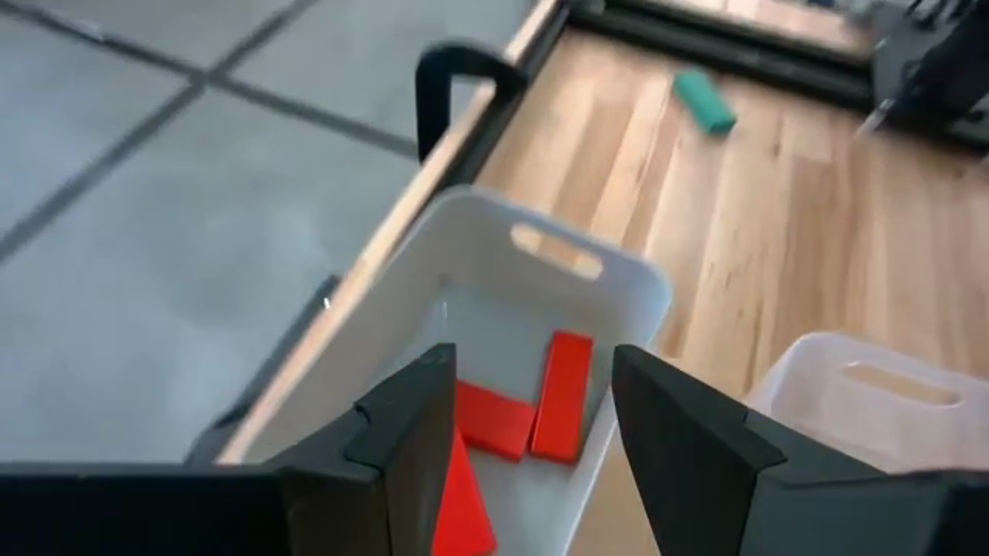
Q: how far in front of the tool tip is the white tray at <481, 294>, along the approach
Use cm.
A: 21.5 centimeters.
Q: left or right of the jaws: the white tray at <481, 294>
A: Left.
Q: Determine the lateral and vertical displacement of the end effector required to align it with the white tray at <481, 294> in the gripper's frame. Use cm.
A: Left 2.2 centimeters and down 6.6 centimeters.
